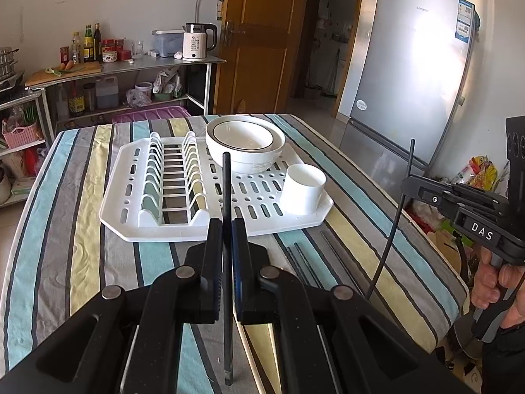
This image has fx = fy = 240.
Input: Length of the straight line joining the striped tablecloth @ (76, 241) and the white utensil cup @ (303, 189)? (Unit: mm) Just the number.
Output: 355
Input: width of the white utensil cup @ (303, 189)? (Unit: mm) Just the number.
Output: 66
Input: What depth would a depth sensor at the camera report for the white utensil cup @ (303, 189)? (Unit: mm) Just the number.
Output: 353
Input: how far away is the striped tablecloth @ (76, 241) from the camera in this shot
(Unit: mm) Just the number.
Output: 290
